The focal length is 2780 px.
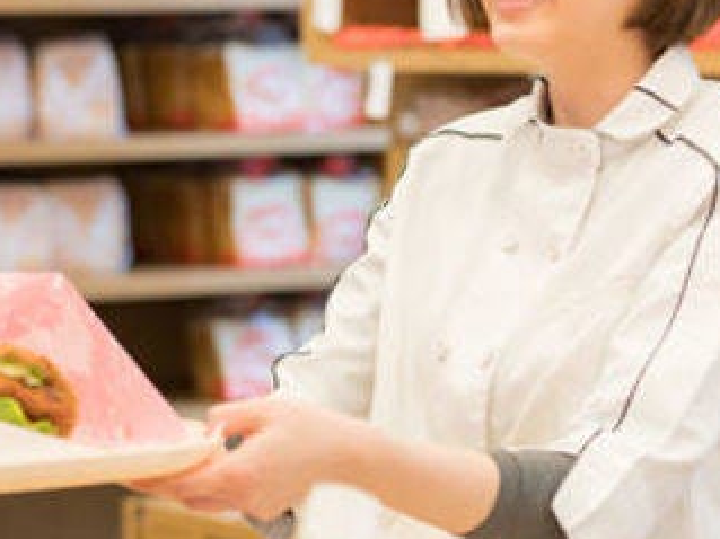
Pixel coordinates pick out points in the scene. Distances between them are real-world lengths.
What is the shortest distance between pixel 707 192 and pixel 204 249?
3.53 meters

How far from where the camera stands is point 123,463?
6.55ft

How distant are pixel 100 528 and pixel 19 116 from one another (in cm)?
104

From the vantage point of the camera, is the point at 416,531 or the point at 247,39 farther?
the point at 247,39

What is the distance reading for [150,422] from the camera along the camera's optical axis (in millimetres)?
2127

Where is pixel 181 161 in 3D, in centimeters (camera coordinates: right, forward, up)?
(-37, 573, 22)

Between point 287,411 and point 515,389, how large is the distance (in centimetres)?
27

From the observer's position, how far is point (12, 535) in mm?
5840

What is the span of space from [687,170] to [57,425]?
520 millimetres

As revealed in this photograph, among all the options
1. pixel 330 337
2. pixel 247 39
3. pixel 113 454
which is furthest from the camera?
pixel 247 39

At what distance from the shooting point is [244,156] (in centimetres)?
566

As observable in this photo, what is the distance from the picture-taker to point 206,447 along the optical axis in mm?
2025

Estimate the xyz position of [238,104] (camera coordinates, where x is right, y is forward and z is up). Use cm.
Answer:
(-24, 554, 33)

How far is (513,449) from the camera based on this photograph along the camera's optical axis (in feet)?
6.79

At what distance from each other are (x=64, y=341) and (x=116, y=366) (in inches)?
2.0

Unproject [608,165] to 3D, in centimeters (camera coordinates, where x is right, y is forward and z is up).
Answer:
(20, 221, 8)

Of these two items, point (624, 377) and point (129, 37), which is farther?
point (129, 37)

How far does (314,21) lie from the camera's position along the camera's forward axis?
4.18 meters

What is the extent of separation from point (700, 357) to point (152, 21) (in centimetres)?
376

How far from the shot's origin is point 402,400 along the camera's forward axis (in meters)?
2.27

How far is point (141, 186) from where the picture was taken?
575cm

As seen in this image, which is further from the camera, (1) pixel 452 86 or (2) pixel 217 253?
(2) pixel 217 253

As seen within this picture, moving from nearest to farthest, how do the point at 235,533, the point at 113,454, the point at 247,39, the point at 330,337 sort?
1. the point at 113,454
2. the point at 330,337
3. the point at 235,533
4. the point at 247,39
